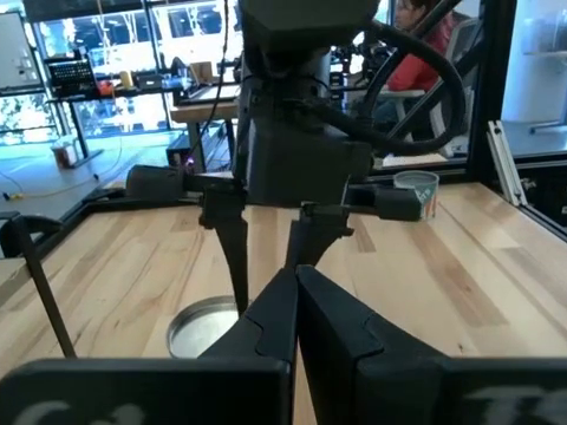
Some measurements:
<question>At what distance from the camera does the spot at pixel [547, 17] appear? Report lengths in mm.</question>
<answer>~3278 millimetres</answer>
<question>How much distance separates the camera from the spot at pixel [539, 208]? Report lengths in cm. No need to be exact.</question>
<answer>~72 centimetres</answer>
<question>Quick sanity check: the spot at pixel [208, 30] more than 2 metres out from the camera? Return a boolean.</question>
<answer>true</answer>
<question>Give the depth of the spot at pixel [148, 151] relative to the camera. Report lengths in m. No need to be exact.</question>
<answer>~3.86 metres</answer>
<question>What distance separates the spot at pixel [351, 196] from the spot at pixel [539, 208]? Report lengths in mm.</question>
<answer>~627 millimetres</answer>
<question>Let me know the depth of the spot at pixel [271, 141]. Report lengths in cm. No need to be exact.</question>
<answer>~20 centimetres</answer>
